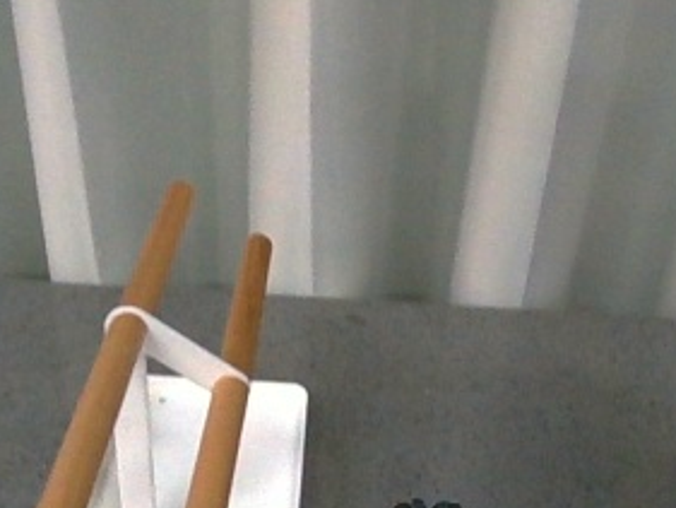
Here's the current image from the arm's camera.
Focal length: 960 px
From where the picture was taken, the point at <607, 323> is about 0.67 m away.
Checking the point at <576, 102> against the point at <641, 487>, the farther from the camera turns out to be the point at <576, 102>.
The straight-line distance between the point at <350, 364> and the point at <381, 473> is 0.10 m.
Measured from the camera, the point at <85, 316> is 0.64 m away.
From the point at <85, 316> to the point at <607, 323> it is 0.36 m.
Relative to the camera, the point at <427, 25> sits at a depth of 0.62 m.
Between the point at <350, 364> and the point at <381, 473>, the one closer to the camera is the point at <381, 473>.
